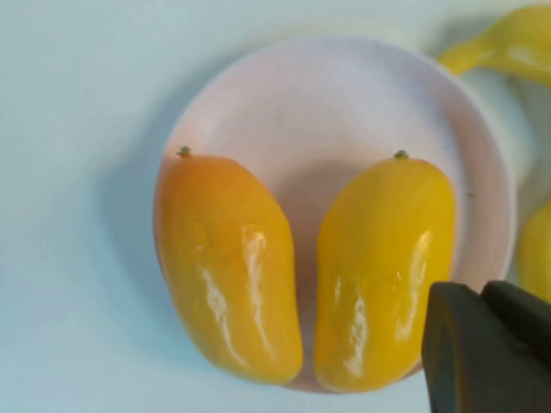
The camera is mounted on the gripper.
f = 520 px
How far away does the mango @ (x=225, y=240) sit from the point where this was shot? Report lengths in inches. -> 9.4in
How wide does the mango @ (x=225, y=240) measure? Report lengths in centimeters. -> 6.4cm
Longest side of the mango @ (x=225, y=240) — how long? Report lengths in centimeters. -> 10.9cm
